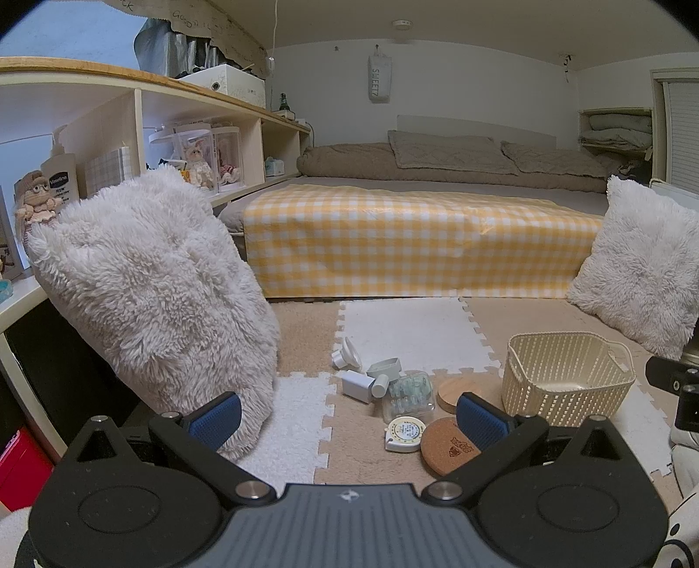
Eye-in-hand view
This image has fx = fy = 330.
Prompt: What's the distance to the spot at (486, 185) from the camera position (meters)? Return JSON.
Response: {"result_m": 1.606}

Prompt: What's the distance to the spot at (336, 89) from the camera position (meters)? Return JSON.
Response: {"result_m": 1.726}

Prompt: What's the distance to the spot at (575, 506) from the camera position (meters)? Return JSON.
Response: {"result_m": 0.045}

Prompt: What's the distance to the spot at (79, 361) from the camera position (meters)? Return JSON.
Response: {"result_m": 0.327}

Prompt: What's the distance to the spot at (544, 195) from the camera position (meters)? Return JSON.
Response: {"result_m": 1.509}

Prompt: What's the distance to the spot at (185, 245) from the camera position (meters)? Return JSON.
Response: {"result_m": 0.356}

